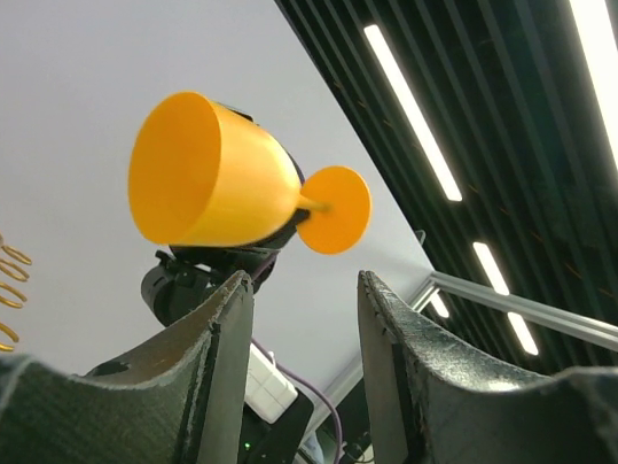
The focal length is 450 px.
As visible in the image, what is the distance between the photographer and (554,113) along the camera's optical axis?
192.5 centimetres

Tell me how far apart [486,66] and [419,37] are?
39.5cm

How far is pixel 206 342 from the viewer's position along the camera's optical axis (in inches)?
3.39

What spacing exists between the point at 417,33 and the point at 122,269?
2042 millimetres

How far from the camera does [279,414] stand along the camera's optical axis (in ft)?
1.874

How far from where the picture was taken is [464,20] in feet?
6.524

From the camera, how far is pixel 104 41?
717 mm

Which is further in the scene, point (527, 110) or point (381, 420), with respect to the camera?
point (527, 110)

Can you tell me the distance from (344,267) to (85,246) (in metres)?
0.538

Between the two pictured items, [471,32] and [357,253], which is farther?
[471,32]

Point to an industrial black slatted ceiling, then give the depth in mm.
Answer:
(527,14), 1705 mm

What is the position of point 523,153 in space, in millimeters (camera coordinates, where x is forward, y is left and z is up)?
(2302, -1105, 405)

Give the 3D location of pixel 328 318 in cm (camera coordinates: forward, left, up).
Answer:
(102.7, -4.4, -19.7)

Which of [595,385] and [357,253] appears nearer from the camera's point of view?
[595,385]

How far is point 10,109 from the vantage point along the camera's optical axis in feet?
2.193

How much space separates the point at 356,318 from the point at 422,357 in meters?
1.009

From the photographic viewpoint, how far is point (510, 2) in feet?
5.985

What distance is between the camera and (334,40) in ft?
8.979
